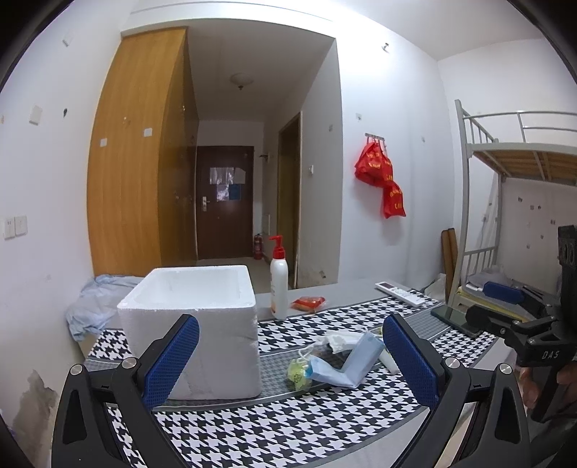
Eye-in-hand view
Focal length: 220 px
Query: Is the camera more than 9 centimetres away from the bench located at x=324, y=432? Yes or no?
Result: yes
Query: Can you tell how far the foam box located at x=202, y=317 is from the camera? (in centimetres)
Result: 23.3 centimetres
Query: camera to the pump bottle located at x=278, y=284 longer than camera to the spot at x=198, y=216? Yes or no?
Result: no
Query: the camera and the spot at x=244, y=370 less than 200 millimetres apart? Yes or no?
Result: no
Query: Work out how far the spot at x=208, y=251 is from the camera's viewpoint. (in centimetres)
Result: 382.2 centimetres
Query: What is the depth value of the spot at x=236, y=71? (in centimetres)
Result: 184.2 centimetres
